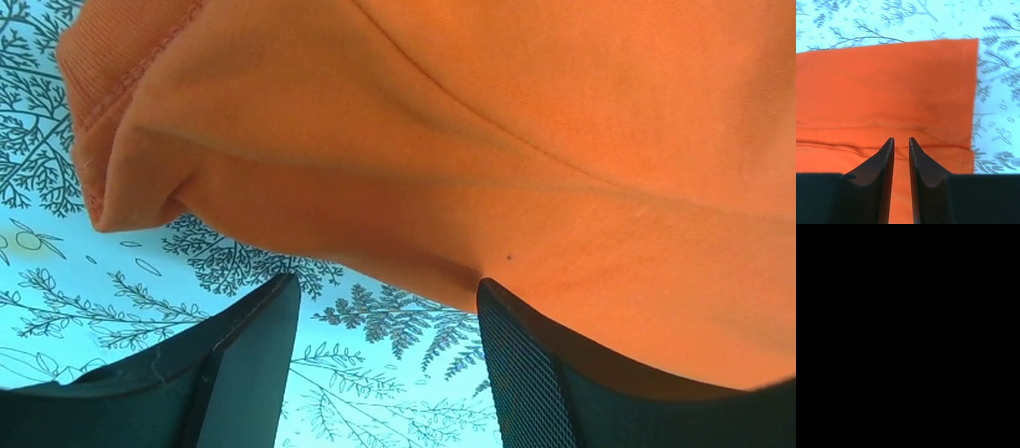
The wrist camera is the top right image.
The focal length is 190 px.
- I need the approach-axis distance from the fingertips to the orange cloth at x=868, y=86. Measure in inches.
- about 3.5 in
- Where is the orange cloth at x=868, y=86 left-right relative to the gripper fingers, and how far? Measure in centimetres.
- 3.9 cm left
